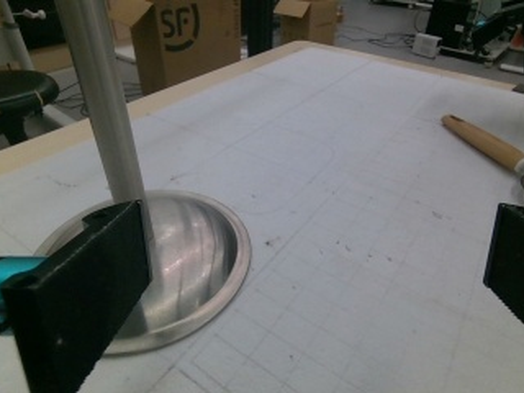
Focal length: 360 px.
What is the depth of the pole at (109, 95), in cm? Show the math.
Actual span ≈ 1.9 cm
Edge pixels: (86, 103), (123, 92)
Span in the image = sqrt((123 - 86)^2 + (103 - 92)^2) = 39 px
Depth = focal length * actual span / span in the image = 360 * 1.9 / 39 = 17.5 cm
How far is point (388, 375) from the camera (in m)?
0.190
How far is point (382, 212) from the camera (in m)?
0.301
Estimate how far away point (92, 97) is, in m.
0.176
